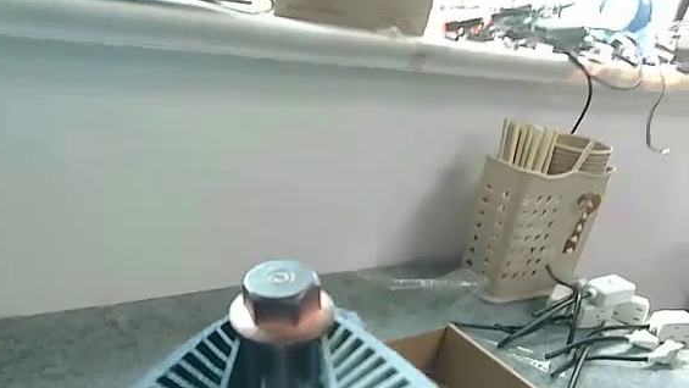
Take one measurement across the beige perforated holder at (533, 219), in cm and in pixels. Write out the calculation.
Actual span ≈ 14.5 cm
Edge pixels: (471, 217), (585, 241)
Apparent span = √((585 − 471)² + (241 − 217)²) = 116 px
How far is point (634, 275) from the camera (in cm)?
97.0
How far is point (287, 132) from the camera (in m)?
0.552
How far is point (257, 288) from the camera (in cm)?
12.0
